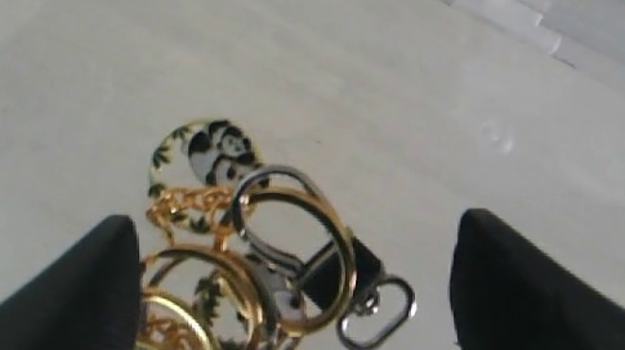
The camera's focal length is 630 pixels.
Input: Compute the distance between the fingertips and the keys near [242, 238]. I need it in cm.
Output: Approx. 1.4 centimetres
